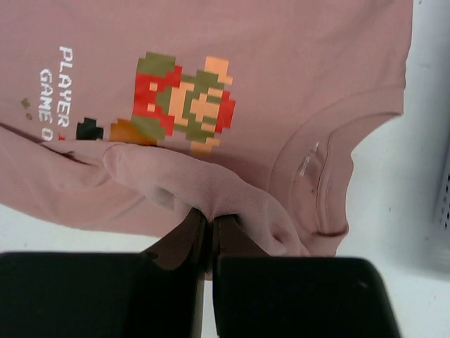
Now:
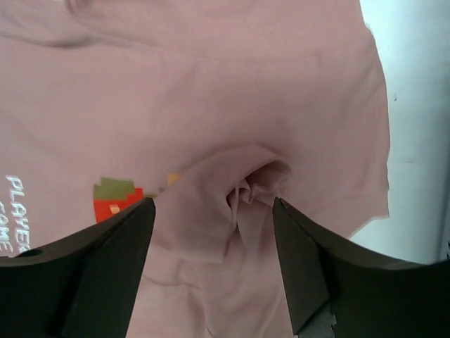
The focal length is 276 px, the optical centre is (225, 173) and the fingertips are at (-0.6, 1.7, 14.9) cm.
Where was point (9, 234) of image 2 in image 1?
[51, 104]
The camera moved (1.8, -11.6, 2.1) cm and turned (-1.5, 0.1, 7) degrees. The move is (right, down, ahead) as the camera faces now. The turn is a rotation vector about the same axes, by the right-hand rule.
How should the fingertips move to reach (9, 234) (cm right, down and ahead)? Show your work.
Same point in image 1: (51, 104)
Lens distortion: small
Corrected for the turn = (51, 104) rotated by (1.5, -0.1, -7) degrees = (42, 118)
Shift in y = 118 - 234 = -116 px
Pixels from centre = 118 - 173 = -55 px
Depth = (focal length * move down - pixels from centre * move ahead) / shift = (276 * (-11.6) - (-55) * 2.1) / (-116) = (-3201.6 - (-115.5)) / (-116) = -3086.1 / (-116) = 26.6 cm
Right of the camera ≈ -21.1 cm
Down from the camera ≈ 5.9 cm
From the fingertips = (right, down, depth) - fingertips = (-21.1, 5.9, 26.6) - (-0.6, 1.7, 14.9) = (-20.5, 4.2, 11.7) cm
Would the fingertips close on that exact spot? no
